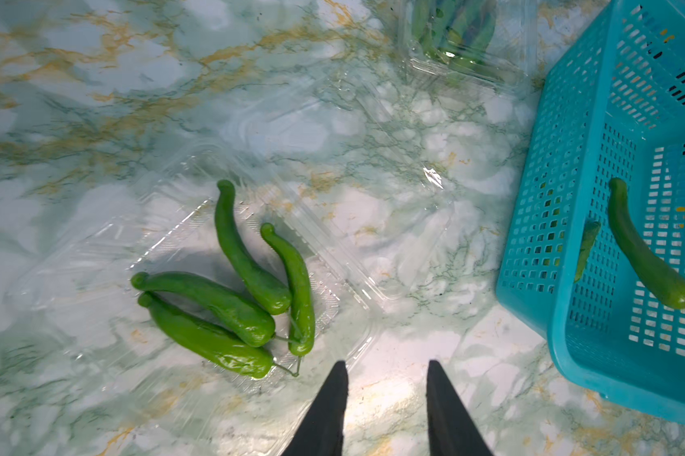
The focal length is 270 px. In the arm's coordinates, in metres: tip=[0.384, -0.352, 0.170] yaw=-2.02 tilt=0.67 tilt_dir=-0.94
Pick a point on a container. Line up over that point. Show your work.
Container: at (329, 287)
Where the gripper would land: (320, 304)
Error right in the picture ≈ 0.007 m
Error up in the picture ≈ 0.012 m
Picture right, in the arm's axes = (cos(yaw), sin(yaw)) = (cos(-2.02), sin(-2.02)) = (-0.434, -0.901)
Picture up, in the arm's axes = (-sin(yaw), cos(yaw)) = (0.901, -0.434)
Move = error right · picture right + error up · picture up = 0.007 · (-0.434, -0.901) + 0.012 · (0.901, -0.434) = (0.008, -0.012) m
New position = tip + move = (0.384, -0.352) + (0.008, -0.012) = (0.392, -0.364) m
Distance to move = √(0.008² + (-0.012)²) = 0.014 m
Lined up to begin with (within 0.02 m)? 0.014 < 0.02, so yes
